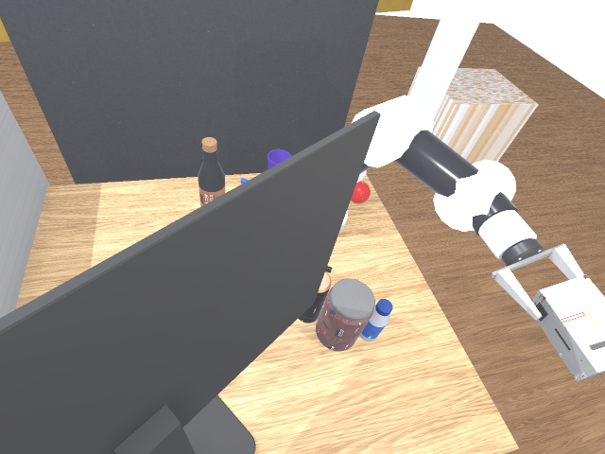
Query: Camera-wise, the box seen at (575, 324) or the bottle seen at (377, 321), which is closer?
a) the bottle
b) the box
Result: b
Query: Which has the lower depth value, the surface at (330, 267) or the surface at (169, 132)?
a) the surface at (169, 132)
b) the surface at (330, 267)
Result: b
Query: hey which is further back, the surface at (206, 443) or the surface at (596, 277)
a) the surface at (206, 443)
b) the surface at (596, 277)
Result: b
Query: What's the camera's distance to the jar seen at (345, 314)?
a) 60.6 centimeters
b) 110.0 centimeters
Result: a
Query: how far away is the surface at (172, 437) from the camera in this shot
a) 35.5 centimeters
b) 64.8 centimeters
Result: a
